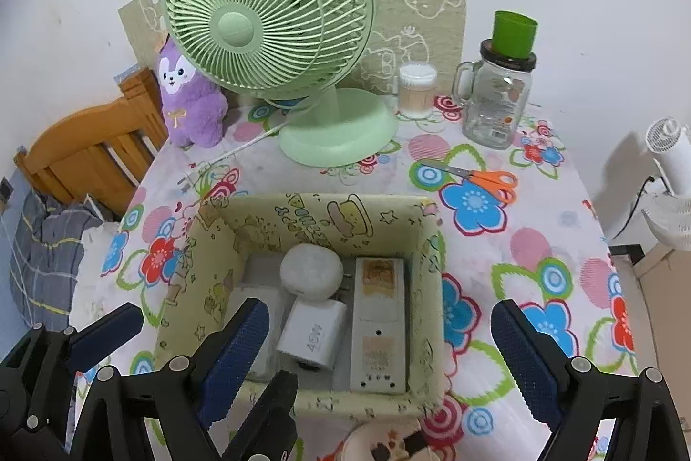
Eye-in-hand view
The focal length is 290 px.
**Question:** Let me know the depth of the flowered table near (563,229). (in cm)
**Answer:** 30.9 cm

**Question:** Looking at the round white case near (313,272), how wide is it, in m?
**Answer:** 0.055 m

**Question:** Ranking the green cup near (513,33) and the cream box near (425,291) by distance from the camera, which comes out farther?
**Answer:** The green cup

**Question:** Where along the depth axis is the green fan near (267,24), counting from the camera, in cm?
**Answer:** 18.1 cm

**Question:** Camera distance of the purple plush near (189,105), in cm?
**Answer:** 36.0 cm

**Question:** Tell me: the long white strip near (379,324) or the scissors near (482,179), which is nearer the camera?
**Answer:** The long white strip

